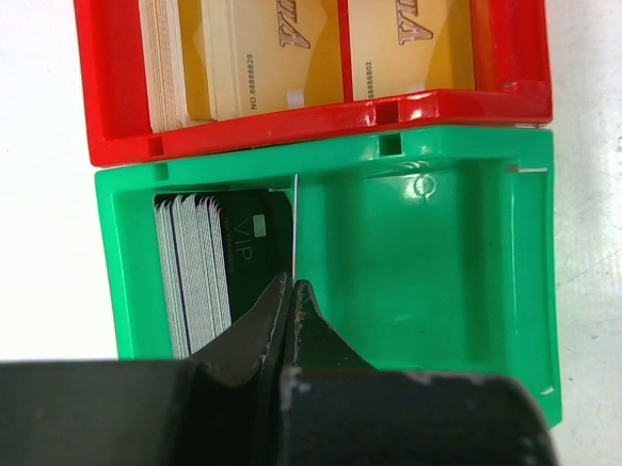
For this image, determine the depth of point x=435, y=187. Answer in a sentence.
Along the camera's viewing axis, point x=435, y=187 is 201 mm out.
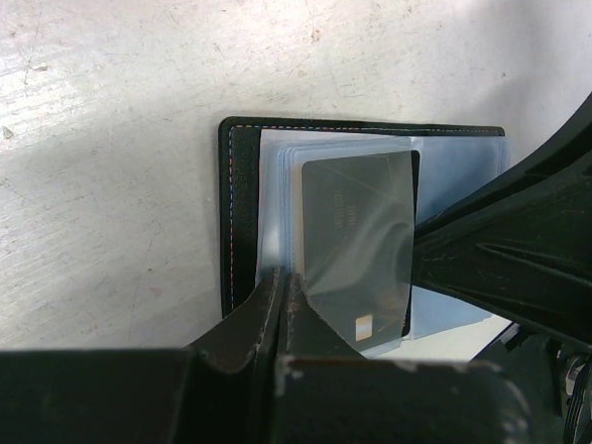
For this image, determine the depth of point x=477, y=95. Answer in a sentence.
Along the camera's viewing axis, point x=477, y=95 is 199 mm out.
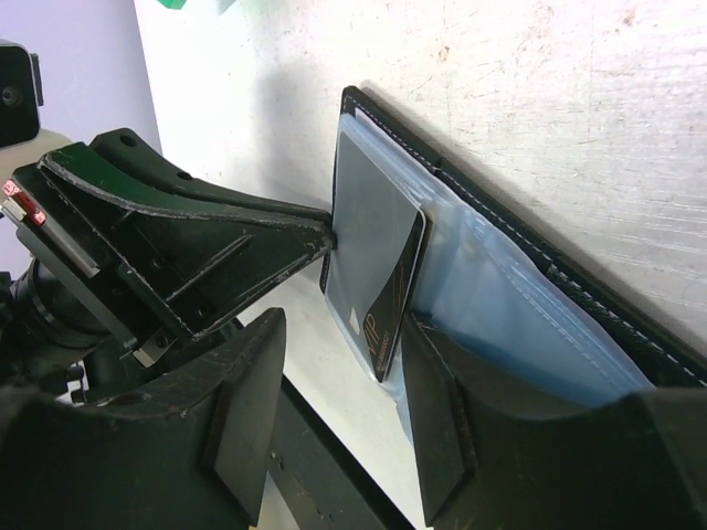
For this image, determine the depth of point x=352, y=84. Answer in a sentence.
Along the camera's viewing axis, point x=352, y=84 is 165 mm out.
